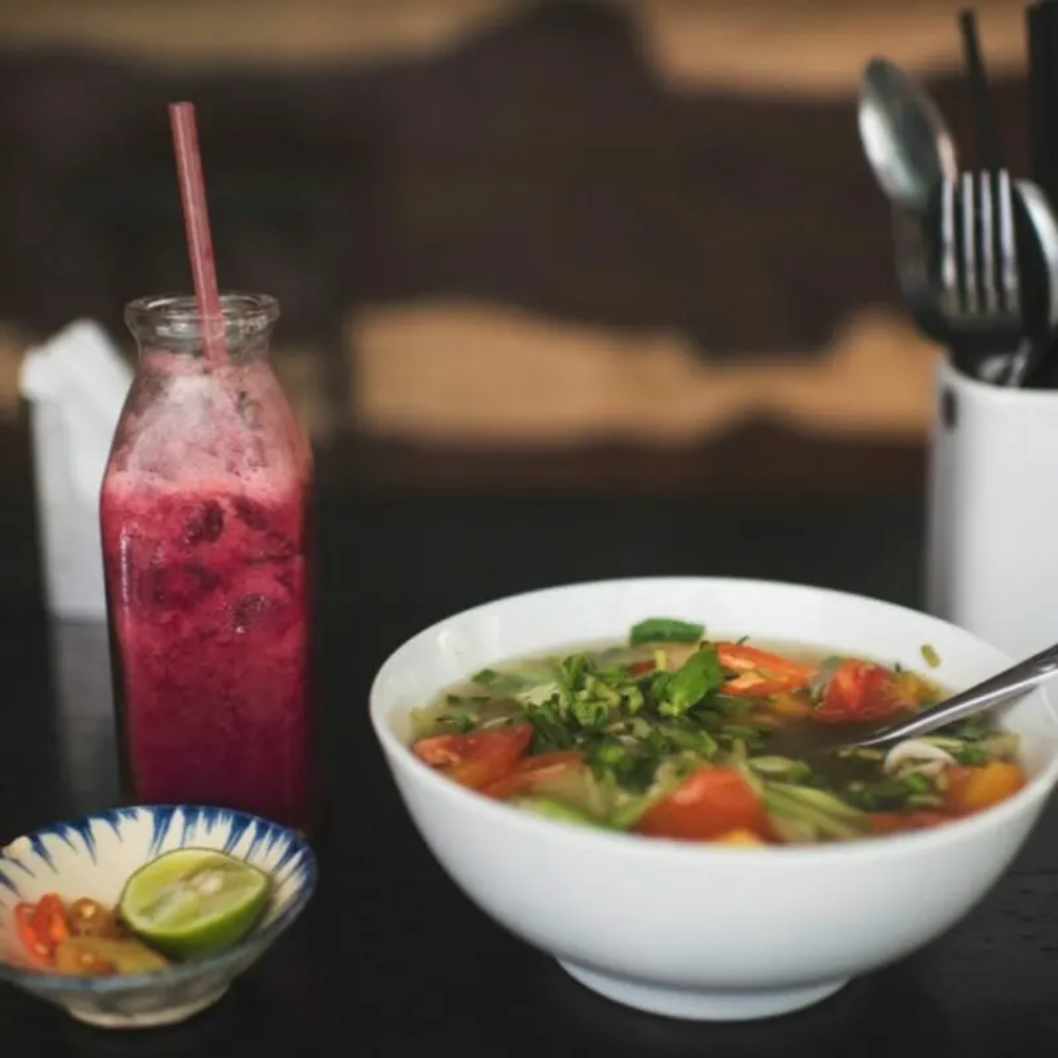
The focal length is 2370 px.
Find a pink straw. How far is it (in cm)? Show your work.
Location: (199, 228)
Opposite edges: (180, 103), (217, 360)
Apparent span = sqrt((217 - 180)^2 + (360 - 103)^2) = 260 px
Actual span: about 7.7 cm
Distance from the camera = focal length * actual span / apparent span = 2370 * 7.7 / 260 = 70.2 cm
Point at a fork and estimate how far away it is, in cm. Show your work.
Location: (981, 275)
Opposite edges: (971, 172), (992, 381)
Apparent span = sqrt((992 - 971)^2 + (381 - 172)^2) = 210 px
Actual span: about 7.3 cm
Distance from the camera = focal length * actual span / apparent span = 2370 * 7.3 / 210 = 82.4 cm
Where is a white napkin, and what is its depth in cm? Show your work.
Location: (73, 458)
Opposite edges: (70, 616), (78, 320)
Apparent span = sqrt((78 - 70)^2 + (616 - 320)^2) = 296 px
Actual span: about 11.2 cm
Distance from the camera = focal length * actual span / apparent span = 2370 * 11.2 / 296 = 89.7 cm
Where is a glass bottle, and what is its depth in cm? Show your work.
Location: (212, 568)
Opposite edges: (192, 298), (224, 806)
Apparent span = sqrt((224 - 192)^2 + (806 - 298)^2) = 509 px
Actual span: about 15.2 cm
Distance from the camera = focal length * actual span / apparent span = 2370 * 15.2 / 509 = 70.8 cm
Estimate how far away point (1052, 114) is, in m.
0.79
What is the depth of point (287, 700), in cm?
71.9
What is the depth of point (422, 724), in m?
0.70
